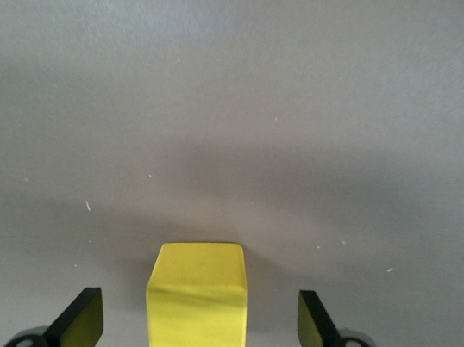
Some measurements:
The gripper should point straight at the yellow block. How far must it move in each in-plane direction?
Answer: left by 0.3 cm, up by 0.5 cm
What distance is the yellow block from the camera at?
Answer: 16.8 cm
